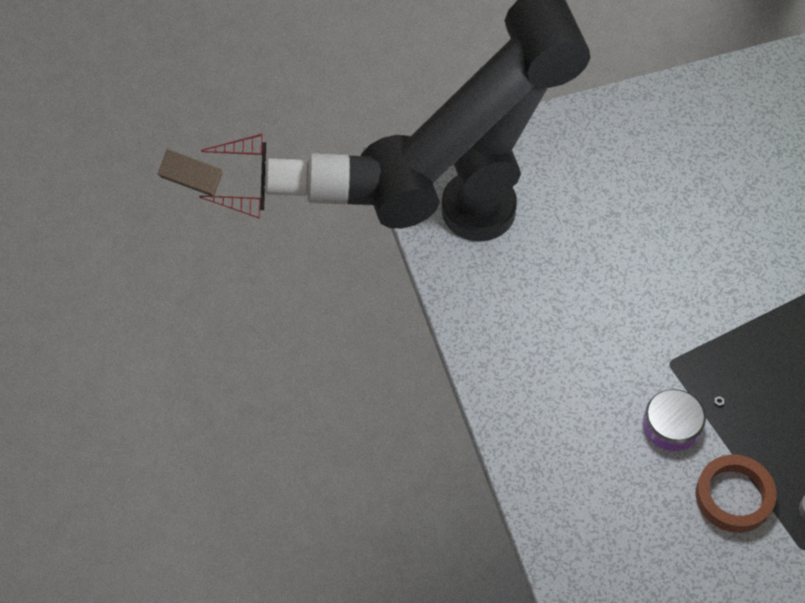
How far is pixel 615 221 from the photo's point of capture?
7.183ft

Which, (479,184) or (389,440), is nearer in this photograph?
(479,184)

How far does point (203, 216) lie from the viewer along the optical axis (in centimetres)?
321.1

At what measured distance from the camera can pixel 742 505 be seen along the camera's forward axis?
1944 millimetres

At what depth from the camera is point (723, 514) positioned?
1.91 metres

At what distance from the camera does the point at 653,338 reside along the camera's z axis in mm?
2082

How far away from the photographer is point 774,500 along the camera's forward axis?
192.1 centimetres

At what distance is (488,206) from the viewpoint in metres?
2.14

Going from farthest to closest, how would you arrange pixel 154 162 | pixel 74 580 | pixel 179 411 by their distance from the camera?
1. pixel 154 162
2. pixel 179 411
3. pixel 74 580

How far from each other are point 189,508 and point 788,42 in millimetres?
1461

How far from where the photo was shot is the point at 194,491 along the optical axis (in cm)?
286.1

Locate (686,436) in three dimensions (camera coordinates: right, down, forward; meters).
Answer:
(0.397, 0.190, 1.960)

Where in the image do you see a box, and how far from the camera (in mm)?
(190, 173), 1884 mm

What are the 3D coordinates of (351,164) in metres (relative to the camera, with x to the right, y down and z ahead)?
(-0.070, -0.187, 1.911)

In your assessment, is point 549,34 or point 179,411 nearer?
point 549,34

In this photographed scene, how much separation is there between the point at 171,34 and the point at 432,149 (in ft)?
5.80

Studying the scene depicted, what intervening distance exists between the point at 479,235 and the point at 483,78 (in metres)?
0.34

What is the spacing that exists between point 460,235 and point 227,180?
121.1cm
